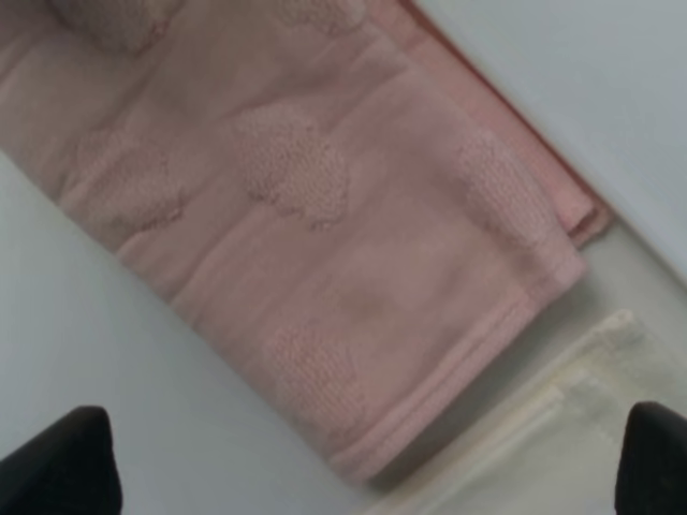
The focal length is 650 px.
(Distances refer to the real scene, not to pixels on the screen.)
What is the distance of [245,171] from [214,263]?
0.030m

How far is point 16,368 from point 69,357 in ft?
0.061

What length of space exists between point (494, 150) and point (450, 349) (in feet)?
0.199

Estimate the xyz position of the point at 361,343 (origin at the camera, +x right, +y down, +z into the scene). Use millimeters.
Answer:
(5, 26, 201)

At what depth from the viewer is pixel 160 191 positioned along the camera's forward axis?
0.199 meters

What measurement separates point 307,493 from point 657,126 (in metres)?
0.169

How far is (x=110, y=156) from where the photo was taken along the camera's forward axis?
0.197m

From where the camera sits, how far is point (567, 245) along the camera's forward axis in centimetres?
19.5

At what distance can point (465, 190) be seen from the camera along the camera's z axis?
196 mm

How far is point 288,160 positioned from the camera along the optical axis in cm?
19.7

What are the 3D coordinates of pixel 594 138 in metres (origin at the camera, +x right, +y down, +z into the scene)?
(0.080, -0.039, 0.212)

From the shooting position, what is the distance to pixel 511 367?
0.222 m

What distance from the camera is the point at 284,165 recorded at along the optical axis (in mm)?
198

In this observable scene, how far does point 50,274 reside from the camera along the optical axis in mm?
224

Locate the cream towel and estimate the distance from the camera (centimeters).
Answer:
[537, 450], 22.7 centimeters
